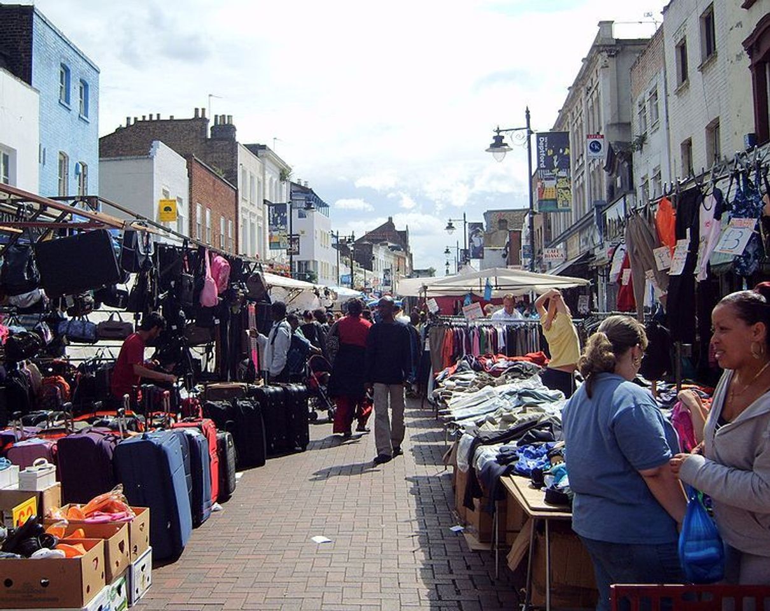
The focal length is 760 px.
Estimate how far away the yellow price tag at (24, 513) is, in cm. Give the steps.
Edges: (35, 496), (13, 527)
Real size ≈ 26.7 cm
Apparent size = √((35 − 13)² + (527 − 496)²) = 38 px
Depth = focal length × real size ÷ apparent size = 760 × 26.7 ÷ 38 = 534.0 cm
